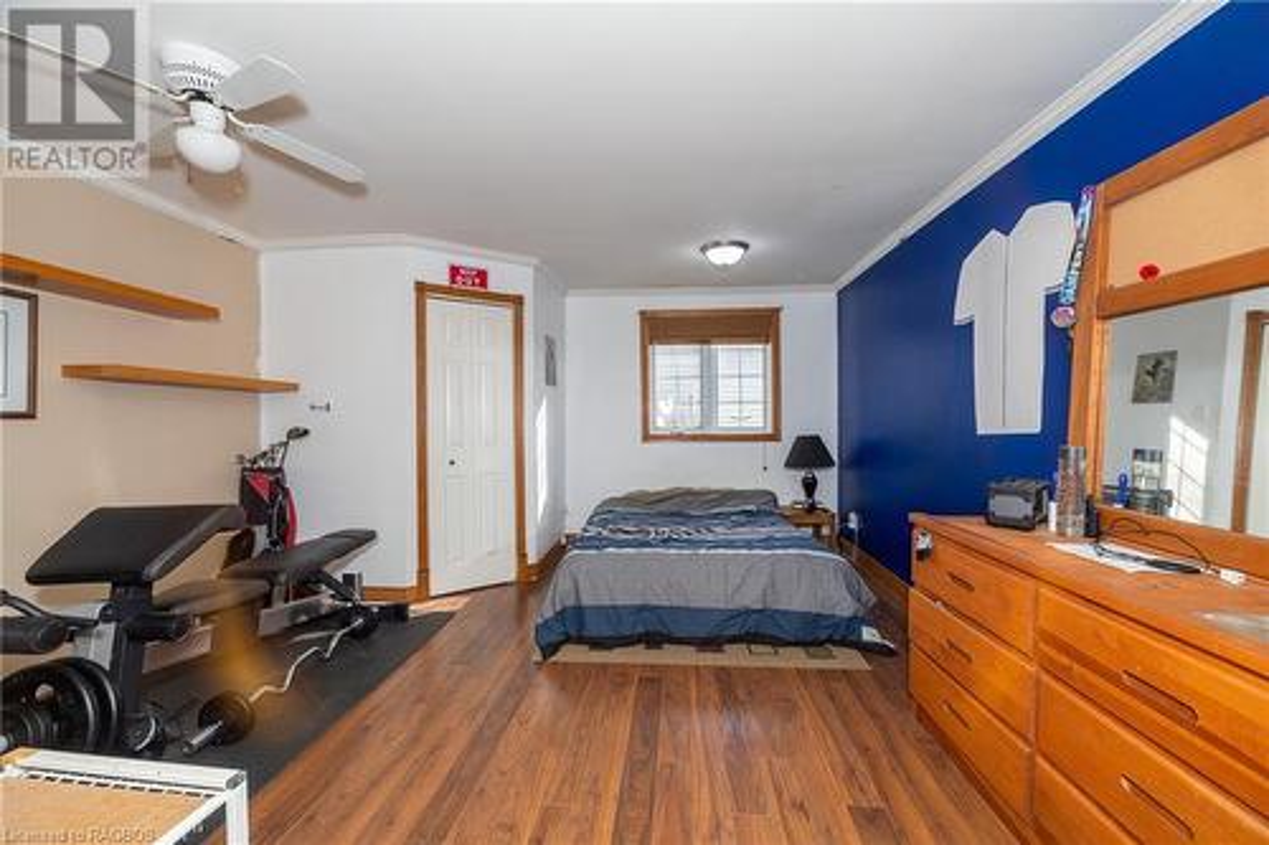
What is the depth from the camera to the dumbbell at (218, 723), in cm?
218.8
